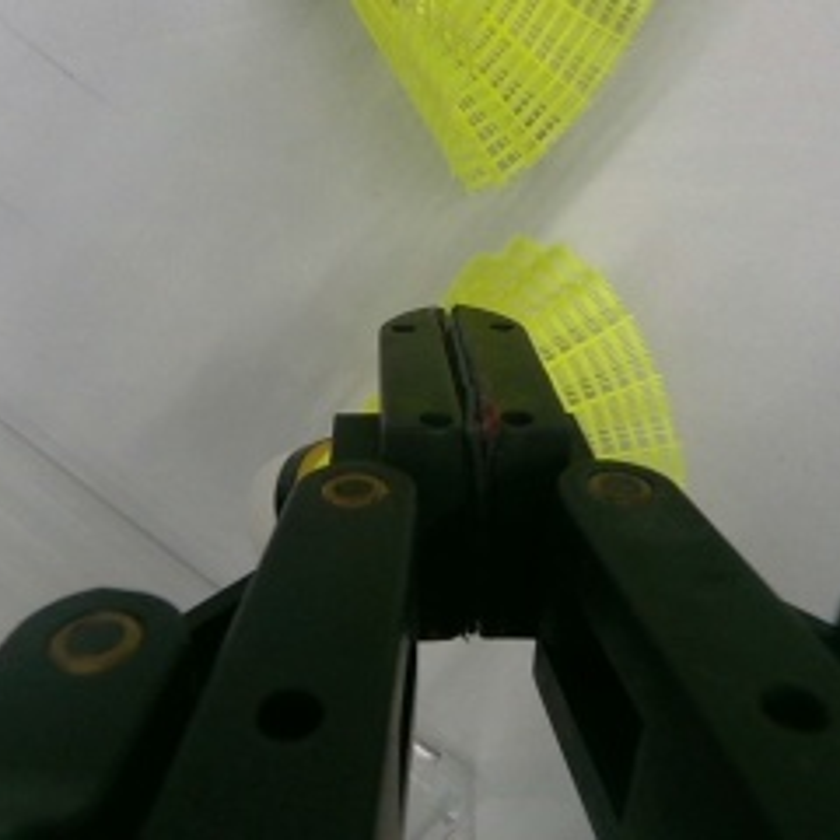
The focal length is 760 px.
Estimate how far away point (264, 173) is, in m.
0.154
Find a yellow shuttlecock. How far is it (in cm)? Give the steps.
Pixel: (533, 285)
Edge pixels: (492, 257), (677, 443)
Size in pixels = √((677 − 492)² + (443 − 257)²) = 262 px
Physical size ≈ 5.5 cm
Distance = focal length × physical size ÷ size in pixels = 760 × 5.5 ÷ 262 = 16.0 cm
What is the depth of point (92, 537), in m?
0.173
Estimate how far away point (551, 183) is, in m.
0.150
